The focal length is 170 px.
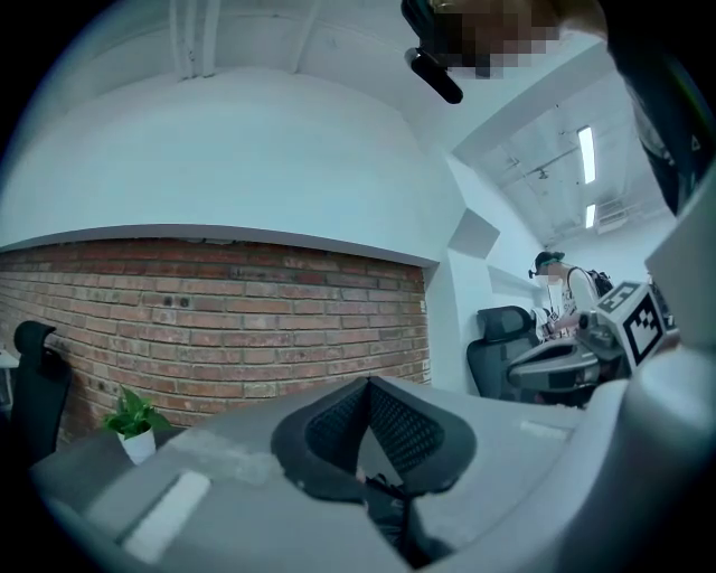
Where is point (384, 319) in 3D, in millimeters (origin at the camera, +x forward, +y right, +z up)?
(733, 103, -142)

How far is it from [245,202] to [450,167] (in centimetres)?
94.0

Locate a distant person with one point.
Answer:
(557, 297)

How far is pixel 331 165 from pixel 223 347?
0.82 m

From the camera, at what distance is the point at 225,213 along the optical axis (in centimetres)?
41.6

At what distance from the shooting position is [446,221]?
29.29 inches

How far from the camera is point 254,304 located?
52.4 cm

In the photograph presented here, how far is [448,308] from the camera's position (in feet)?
2.40

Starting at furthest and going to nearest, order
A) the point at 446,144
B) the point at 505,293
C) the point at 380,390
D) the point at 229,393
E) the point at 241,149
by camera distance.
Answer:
the point at 505,293, the point at 446,144, the point at 241,149, the point at 229,393, the point at 380,390

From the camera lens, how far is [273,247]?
592mm

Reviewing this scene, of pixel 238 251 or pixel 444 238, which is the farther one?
pixel 444 238

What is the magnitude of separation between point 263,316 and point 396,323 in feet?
1.81

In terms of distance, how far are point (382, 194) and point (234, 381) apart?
3.096 feet

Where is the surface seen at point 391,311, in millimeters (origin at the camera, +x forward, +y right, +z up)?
(756, 137, -111)

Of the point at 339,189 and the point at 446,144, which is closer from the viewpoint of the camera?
the point at 339,189

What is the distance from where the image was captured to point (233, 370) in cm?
44.3

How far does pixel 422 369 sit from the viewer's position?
760mm

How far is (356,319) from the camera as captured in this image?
0.68 m
